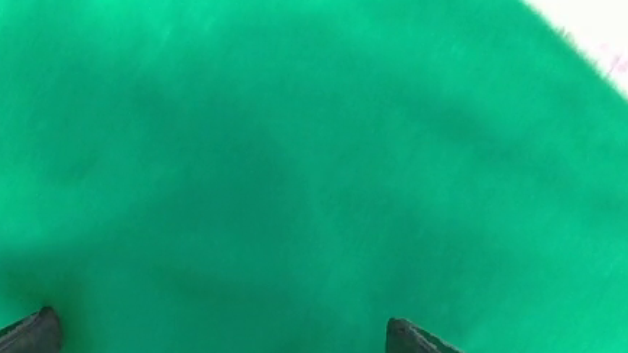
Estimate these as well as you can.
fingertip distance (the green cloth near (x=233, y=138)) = 5.0 centimeters
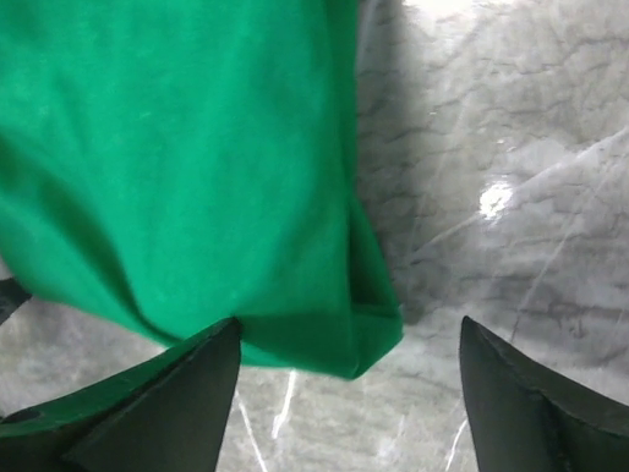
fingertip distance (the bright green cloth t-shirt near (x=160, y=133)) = 8.4 centimeters
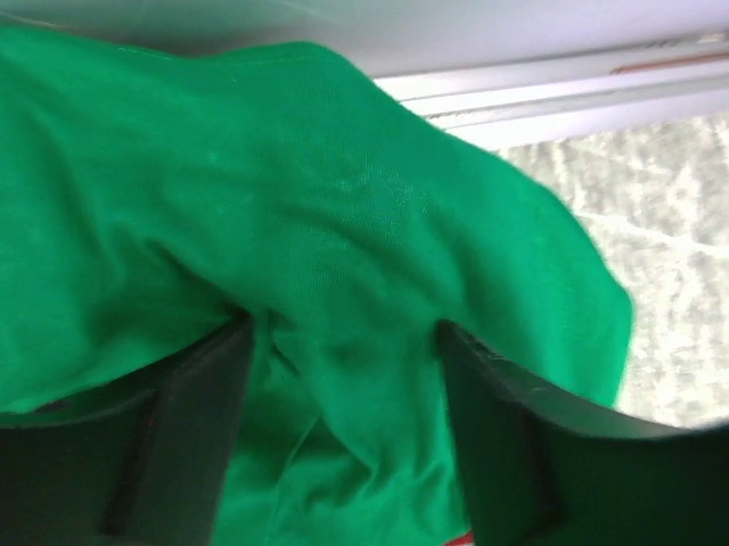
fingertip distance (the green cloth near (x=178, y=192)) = 6.6 centimeters
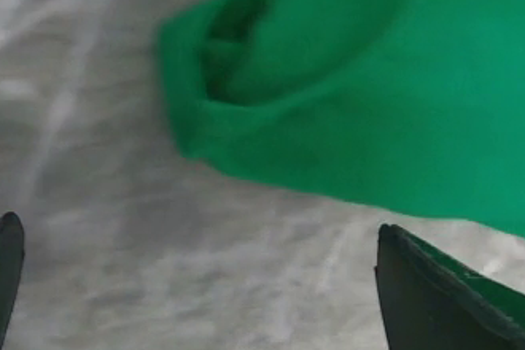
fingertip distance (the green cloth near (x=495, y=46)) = 11.3 centimeters
